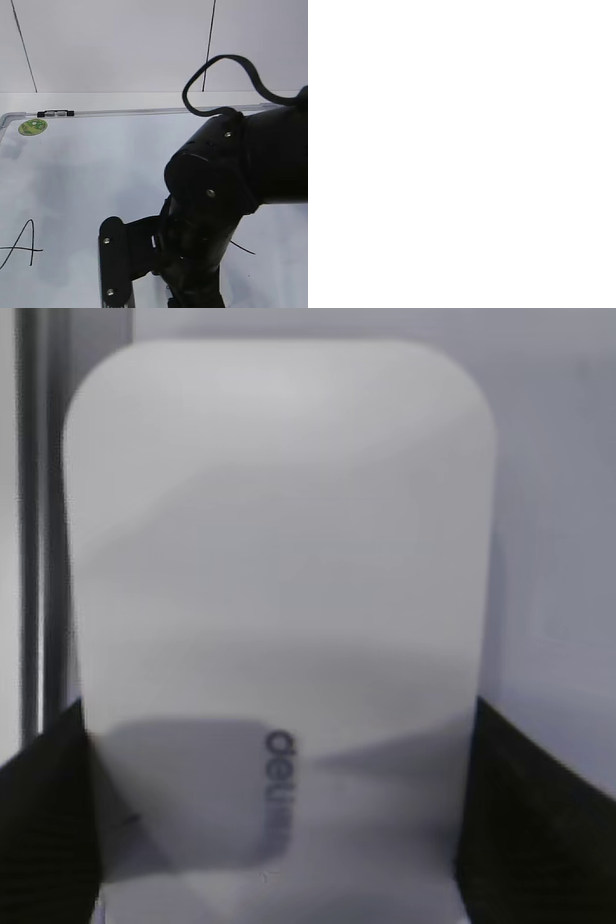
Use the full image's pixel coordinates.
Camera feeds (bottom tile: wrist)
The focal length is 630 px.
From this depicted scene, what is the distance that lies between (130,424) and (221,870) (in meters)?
0.071

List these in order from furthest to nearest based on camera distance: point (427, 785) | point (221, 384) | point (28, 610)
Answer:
1. point (28, 610)
2. point (427, 785)
3. point (221, 384)

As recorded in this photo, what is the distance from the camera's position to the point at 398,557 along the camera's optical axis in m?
0.090

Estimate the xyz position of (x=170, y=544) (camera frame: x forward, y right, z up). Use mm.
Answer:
(88, -19, 10)

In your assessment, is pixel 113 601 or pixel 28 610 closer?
pixel 113 601

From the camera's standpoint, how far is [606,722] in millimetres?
150

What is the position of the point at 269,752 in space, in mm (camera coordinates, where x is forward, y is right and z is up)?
(98, -6, -21)

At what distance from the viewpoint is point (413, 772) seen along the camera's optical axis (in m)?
0.101

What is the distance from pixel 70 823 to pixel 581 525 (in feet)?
0.366

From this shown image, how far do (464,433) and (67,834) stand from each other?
0.079m

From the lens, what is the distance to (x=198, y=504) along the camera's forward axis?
0.086 metres

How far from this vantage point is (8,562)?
127 mm

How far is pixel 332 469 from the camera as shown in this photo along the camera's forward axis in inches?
3.38

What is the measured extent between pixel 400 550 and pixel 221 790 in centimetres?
4.7

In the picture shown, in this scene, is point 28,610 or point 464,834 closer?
point 464,834

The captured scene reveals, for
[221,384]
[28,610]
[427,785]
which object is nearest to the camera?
[221,384]

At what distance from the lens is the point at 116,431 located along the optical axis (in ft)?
0.271

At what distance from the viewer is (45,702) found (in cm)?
13.9

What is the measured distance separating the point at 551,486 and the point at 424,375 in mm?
59

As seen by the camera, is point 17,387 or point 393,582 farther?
point 17,387

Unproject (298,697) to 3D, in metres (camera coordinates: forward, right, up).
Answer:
(0.096, -0.001, -0.012)

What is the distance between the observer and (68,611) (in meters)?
0.133
